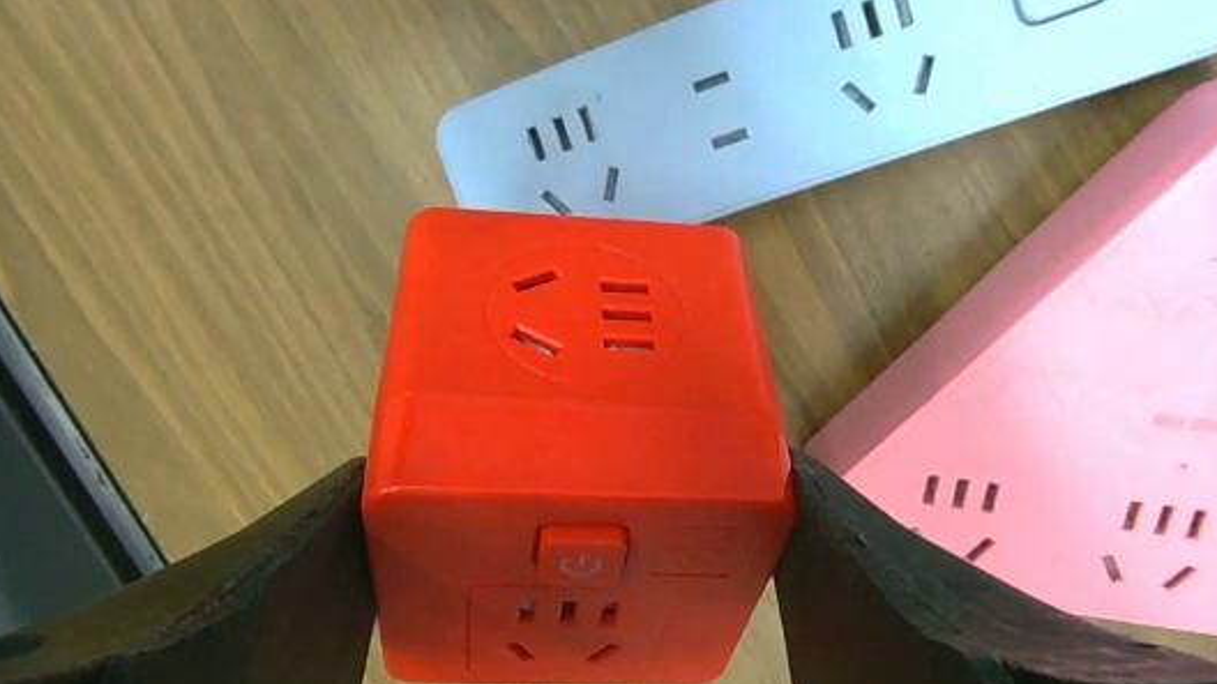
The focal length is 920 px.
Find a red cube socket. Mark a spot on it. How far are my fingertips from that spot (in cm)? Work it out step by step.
Where the fingertips would meet: at (580, 472), depth ≈ 14.9 cm
Red cube socket: at (579, 484), depth ≈ 11.9 cm
Ahead = object depth - fingertip depth = 11.9 - 14.9 = -3.0 cm
Right of the fingertips ≈ 0.1 cm
Down from the fingertips ≈ -0.2 cm
Straight-line distance = √(ahead² + right² + down²) = √((-3.0)² + 0.1² + (-0.2)²) = 3.0 cm
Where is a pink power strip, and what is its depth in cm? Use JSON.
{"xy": [1112, 429], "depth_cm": 18.5}
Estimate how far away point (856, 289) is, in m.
0.226
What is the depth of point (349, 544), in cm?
12.3
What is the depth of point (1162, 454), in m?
0.185
